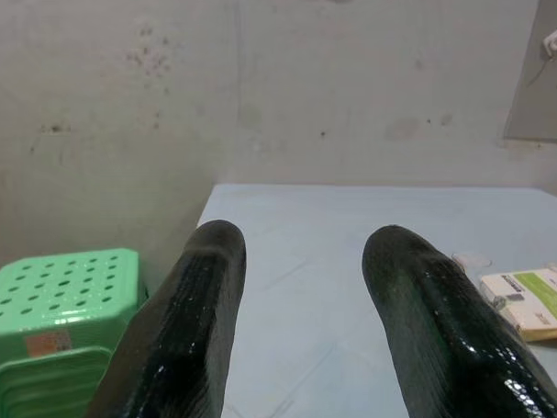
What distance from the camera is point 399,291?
81mm

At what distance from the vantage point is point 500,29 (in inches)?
32.30

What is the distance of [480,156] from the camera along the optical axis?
34.84 inches

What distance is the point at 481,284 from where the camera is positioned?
1.304 ft

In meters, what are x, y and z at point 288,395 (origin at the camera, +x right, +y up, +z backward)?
(0.007, -0.132, -0.261)

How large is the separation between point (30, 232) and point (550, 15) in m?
1.28

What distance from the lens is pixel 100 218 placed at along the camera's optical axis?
2.846 feet

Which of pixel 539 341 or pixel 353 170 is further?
pixel 353 170

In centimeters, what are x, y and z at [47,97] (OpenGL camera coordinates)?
(-50.0, 24.0, -79.8)

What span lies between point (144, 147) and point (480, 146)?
0.78m

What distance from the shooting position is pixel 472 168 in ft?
2.93

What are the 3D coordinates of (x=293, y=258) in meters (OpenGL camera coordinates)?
(0.019, -0.063, -0.472)

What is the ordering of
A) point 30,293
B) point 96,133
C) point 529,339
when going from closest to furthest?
point 529,339
point 30,293
point 96,133

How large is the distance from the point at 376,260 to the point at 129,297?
625mm

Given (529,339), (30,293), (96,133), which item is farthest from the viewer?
(96,133)

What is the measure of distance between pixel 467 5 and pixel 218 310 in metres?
0.98

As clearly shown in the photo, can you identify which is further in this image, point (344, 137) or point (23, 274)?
point (344, 137)

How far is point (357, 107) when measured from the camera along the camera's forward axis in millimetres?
850

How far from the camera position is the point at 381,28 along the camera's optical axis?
81.8 cm

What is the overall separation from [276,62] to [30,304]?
0.66m

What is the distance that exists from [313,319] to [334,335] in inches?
1.16

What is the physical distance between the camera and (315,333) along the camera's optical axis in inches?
12.98
